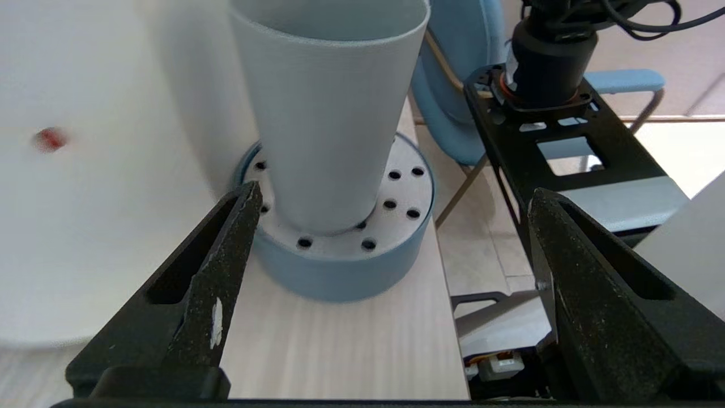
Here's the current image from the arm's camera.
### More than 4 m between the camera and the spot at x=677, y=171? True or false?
False

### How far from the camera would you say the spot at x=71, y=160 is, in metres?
0.141 m

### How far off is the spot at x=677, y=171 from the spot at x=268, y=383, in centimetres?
193.6 cm

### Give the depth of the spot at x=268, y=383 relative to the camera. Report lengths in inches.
8.3 in

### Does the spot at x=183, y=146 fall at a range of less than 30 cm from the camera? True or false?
True

